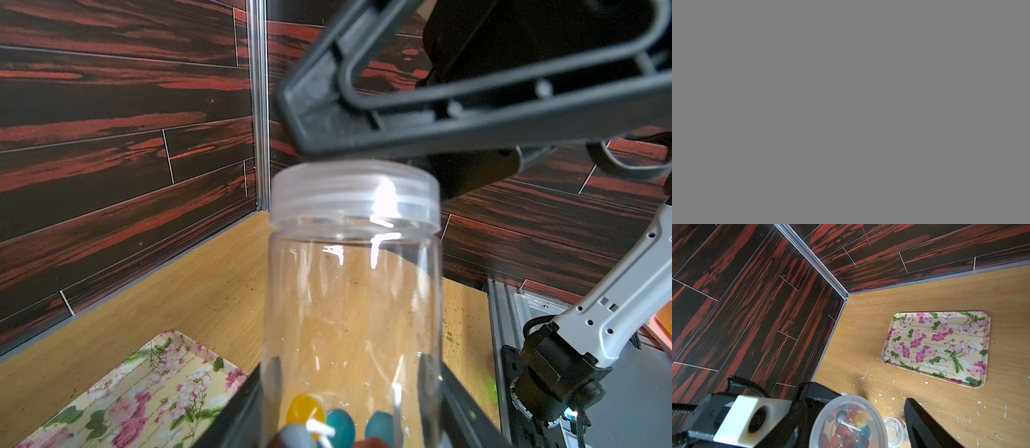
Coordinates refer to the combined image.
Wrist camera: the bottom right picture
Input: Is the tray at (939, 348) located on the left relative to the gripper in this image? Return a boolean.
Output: False
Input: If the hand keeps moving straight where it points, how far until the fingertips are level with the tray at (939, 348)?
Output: Something like 0.282 metres.
